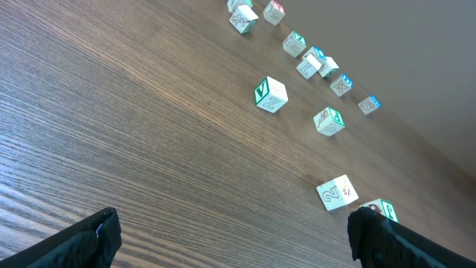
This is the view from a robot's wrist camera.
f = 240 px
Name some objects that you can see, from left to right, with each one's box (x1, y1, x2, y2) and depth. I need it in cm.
white cube: [229, 5, 258, 34]; 38.2 cm
white cube: [254, 77, 288, 113]; 29.8 cm
white cube: [263, 0, 285, 26]; 48.1 cm
white cube: [283, 31, 306, 57]; 45.3 cm
white cube: [296, 54, 321, 80]; 43.2 cm
white cube: [303, 46, 327, 64]; 47.3 cm
white cube: [314, 107, 345, 136]; 35.8 cm
white cube: [316, 175, 358, 211]; 27.2 cm
white cube: [318, 57, 339, 78]; 48.7 cm
white cube: [330, 74, 353, 97]; 48.4 cm
white cube: [358, 95, 381, 115]; 52.2 cm

